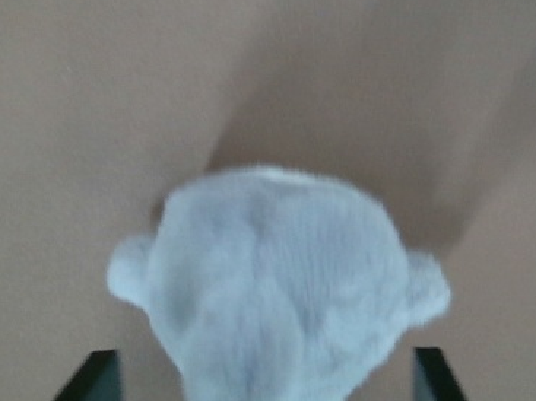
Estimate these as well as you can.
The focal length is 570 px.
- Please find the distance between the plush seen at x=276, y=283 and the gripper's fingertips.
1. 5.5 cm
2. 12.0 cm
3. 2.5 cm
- 3
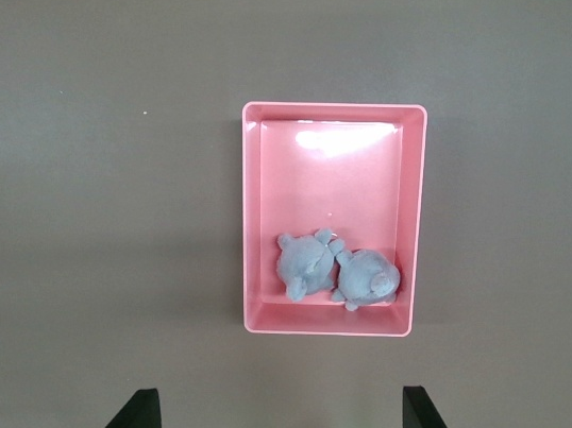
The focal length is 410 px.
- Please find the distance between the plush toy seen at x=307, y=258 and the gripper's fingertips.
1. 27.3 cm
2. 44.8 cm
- 2
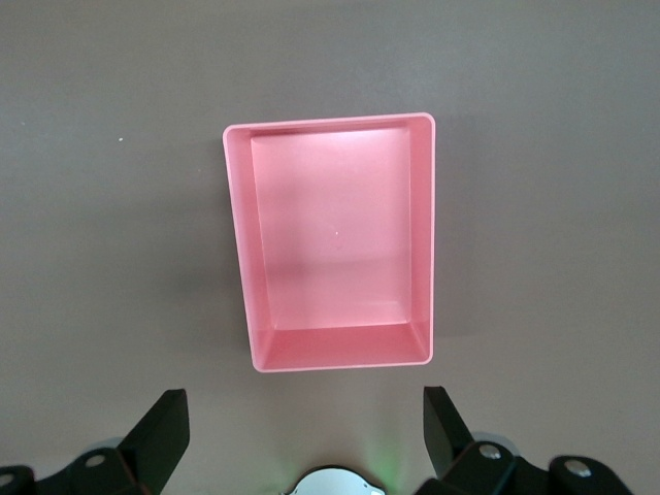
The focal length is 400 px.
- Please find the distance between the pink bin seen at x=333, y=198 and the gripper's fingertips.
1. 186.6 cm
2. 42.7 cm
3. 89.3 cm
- 2
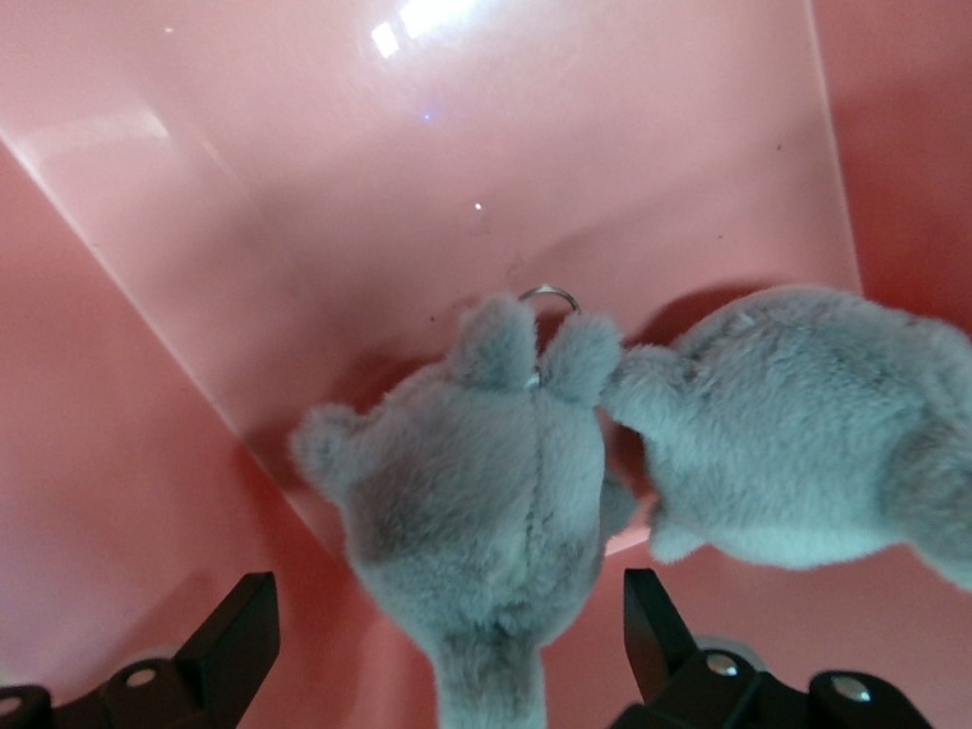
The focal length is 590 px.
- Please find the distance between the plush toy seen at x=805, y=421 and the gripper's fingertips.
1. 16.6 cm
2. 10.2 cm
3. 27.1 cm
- 2
